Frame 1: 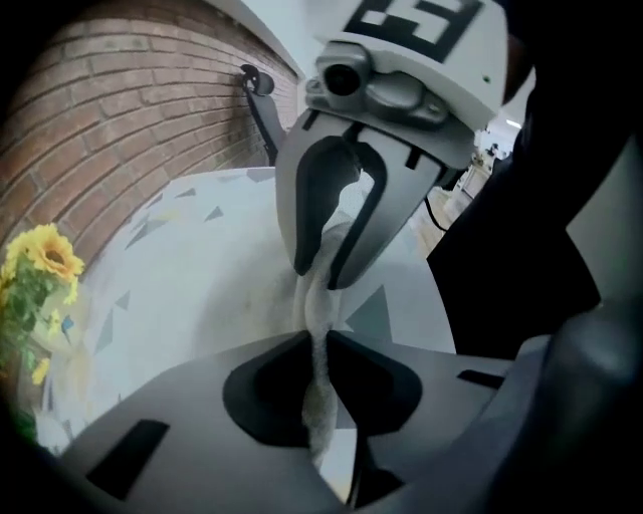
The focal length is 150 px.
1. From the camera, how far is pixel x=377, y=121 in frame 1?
Approx. 78 mm.
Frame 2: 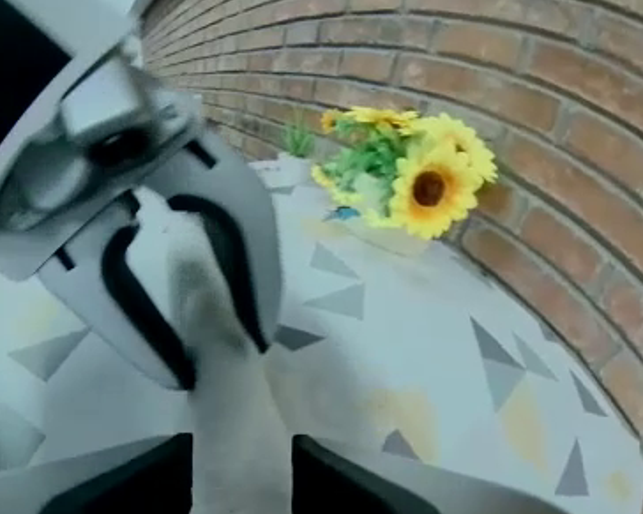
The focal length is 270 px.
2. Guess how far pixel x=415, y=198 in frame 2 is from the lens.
Approx. 275 mm.
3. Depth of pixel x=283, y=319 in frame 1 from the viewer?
Approx. 122 mm.
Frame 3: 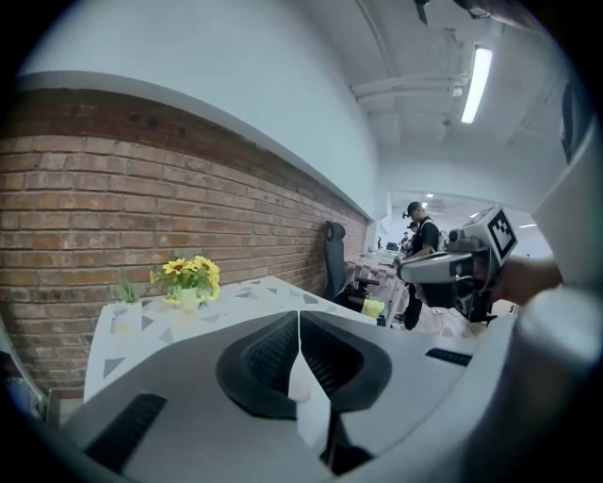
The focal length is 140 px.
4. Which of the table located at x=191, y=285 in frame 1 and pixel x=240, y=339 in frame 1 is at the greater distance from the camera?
The table located at x=191, y=285 in frame 1.
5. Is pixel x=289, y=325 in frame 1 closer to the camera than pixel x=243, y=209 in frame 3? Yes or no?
Yes.
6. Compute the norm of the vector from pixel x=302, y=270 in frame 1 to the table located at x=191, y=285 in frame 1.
Approx. 128 mm.
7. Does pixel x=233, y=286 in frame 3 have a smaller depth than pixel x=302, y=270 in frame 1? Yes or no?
No.
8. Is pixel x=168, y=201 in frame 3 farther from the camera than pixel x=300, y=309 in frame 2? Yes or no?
Yes.
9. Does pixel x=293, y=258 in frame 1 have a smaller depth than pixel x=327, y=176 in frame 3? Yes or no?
Yes.
